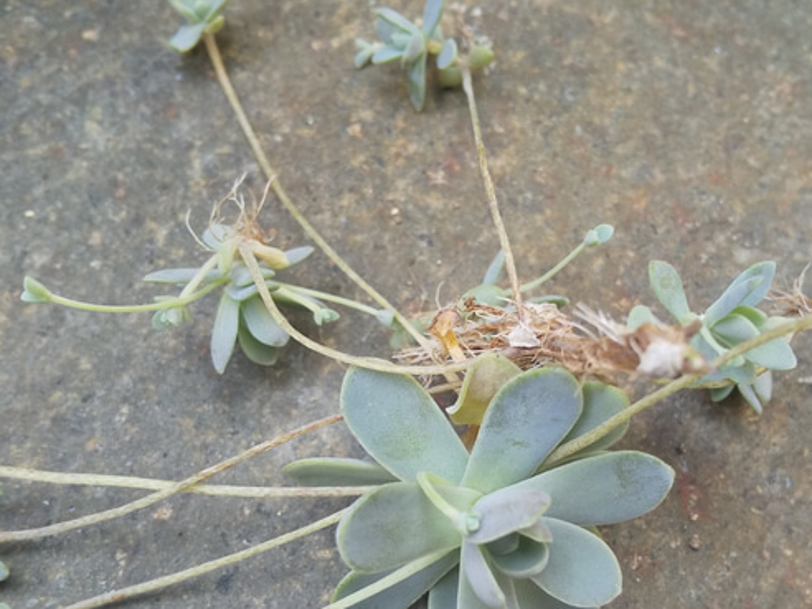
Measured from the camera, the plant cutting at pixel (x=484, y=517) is 20.9 cm away.
